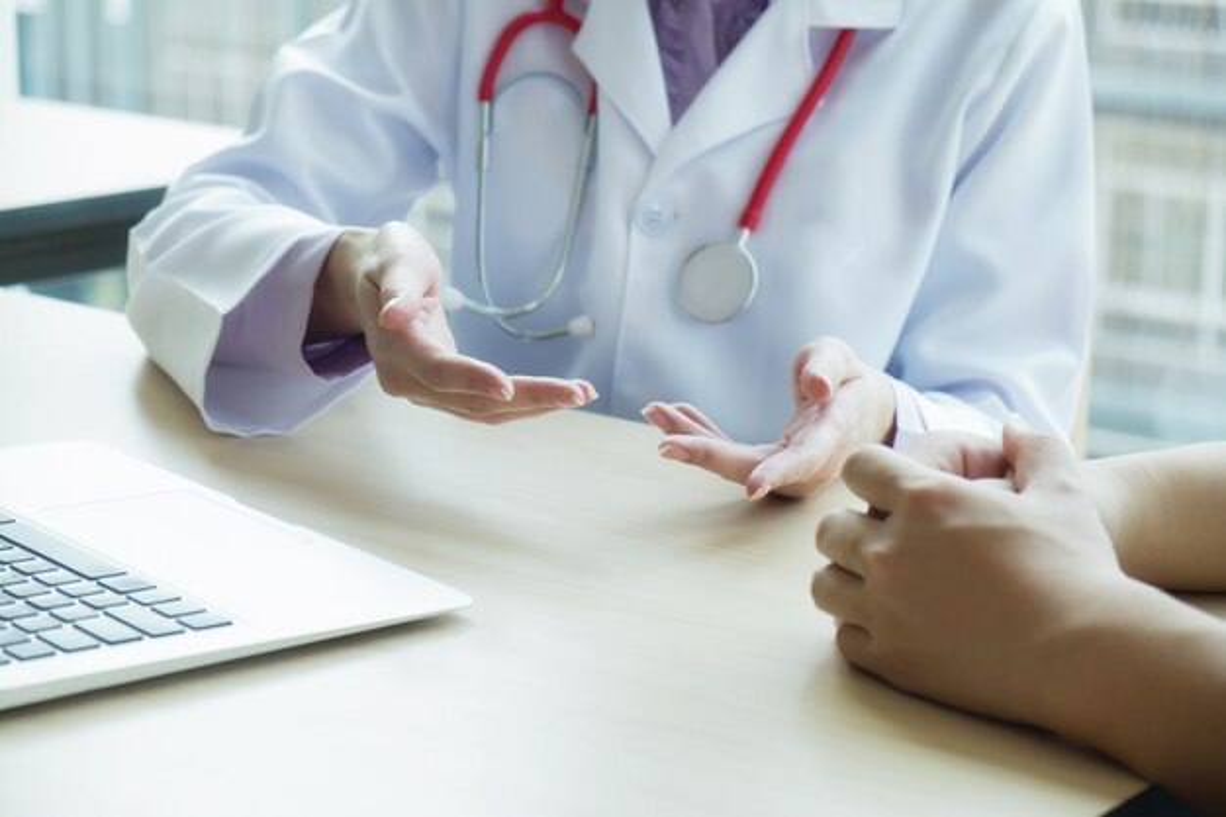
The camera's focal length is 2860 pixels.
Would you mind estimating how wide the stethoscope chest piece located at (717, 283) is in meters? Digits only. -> 0.04
